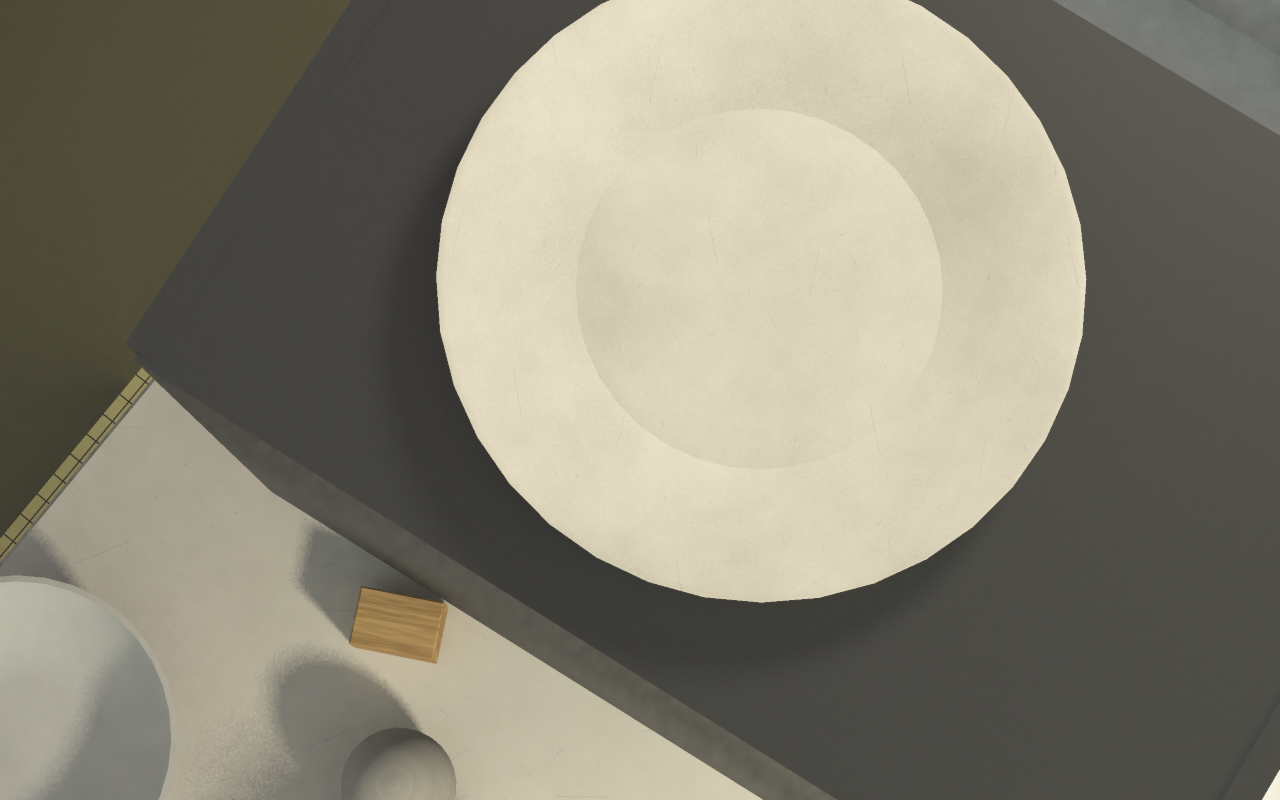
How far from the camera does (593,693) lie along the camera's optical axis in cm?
148.1

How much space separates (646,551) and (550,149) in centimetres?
15.5

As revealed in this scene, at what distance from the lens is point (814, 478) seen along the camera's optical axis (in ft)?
3.535

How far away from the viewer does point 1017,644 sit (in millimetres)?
1075

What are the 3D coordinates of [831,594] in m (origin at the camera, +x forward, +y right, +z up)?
(1.077, 0.070, -0.071)

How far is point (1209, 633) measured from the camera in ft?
3.528

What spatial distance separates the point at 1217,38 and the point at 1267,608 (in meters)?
0.261

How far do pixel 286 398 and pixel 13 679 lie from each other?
0.455 metres

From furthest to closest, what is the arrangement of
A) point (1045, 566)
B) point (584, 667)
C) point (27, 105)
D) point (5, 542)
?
point (5, 542) → point (27, 105) → point (584, 667) → point (1045, 566)

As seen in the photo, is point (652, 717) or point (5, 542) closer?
point (652, 717)

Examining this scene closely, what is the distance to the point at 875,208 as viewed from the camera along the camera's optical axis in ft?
3.592

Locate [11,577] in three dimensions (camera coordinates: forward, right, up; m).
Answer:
(1.448, -0.310, -0.088)

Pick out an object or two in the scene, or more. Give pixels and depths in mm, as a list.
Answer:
- block (398,624): 1456 mm

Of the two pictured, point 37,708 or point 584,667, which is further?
point 37,708

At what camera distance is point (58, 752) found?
147.4 cm

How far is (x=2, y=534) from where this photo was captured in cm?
215.2

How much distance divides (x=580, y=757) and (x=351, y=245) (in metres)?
0.456

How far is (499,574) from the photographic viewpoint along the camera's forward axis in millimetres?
1078
